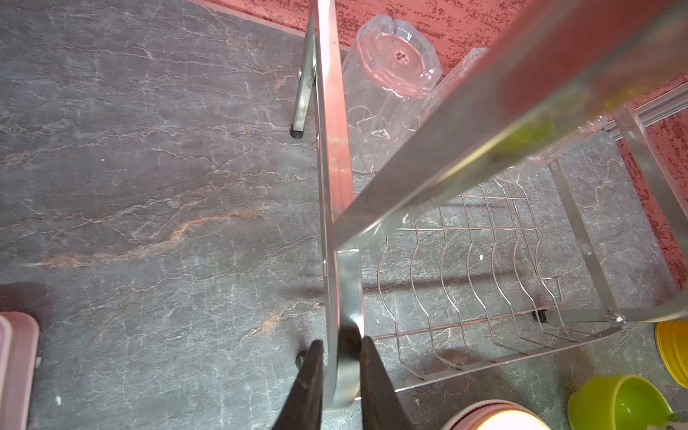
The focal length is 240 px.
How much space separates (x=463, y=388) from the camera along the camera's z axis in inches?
10.22

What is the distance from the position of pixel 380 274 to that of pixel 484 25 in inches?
14.95

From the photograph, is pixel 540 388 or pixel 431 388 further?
pixel 540 388

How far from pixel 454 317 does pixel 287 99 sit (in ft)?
1.041

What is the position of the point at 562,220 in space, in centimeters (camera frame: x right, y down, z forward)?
(36.4, 1.0, 39.8)

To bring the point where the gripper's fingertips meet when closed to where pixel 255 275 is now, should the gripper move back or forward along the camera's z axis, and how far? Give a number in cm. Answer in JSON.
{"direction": "forward", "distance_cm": 13.6}

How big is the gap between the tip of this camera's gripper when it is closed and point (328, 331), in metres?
0.009

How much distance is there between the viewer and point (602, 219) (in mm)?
435

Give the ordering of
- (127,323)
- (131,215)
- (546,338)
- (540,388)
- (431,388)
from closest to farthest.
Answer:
(127,323), (131,215), (431,388), (540,388), (546,338)

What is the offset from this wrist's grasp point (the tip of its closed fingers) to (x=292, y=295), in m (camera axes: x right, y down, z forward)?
(-0.047, 0.023, 0.141)

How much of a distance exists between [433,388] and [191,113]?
370mm

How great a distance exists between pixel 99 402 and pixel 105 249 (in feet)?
0.344

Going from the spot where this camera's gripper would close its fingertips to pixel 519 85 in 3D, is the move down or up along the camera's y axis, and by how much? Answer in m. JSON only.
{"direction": "up", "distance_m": 0.067}

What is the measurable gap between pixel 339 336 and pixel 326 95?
3.98 inches

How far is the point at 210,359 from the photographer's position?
20.0 centimetres

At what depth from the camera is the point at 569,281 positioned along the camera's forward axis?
0.361 m

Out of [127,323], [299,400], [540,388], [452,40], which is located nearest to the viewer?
[299,400]

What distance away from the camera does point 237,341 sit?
209 mm

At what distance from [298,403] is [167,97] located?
0.996 ft

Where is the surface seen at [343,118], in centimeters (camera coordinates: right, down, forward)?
(0.1, -4.3, 11.7)

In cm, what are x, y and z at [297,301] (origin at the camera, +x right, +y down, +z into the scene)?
(-4.3, 8.0, 23.5)

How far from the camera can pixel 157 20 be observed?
0.915ft

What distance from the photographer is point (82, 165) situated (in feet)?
0.698

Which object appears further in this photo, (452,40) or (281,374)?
(452,40)

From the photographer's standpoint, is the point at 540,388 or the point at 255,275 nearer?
the point at 255,275

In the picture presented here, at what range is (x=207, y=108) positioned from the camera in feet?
0.872

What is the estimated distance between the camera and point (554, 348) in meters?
0.302
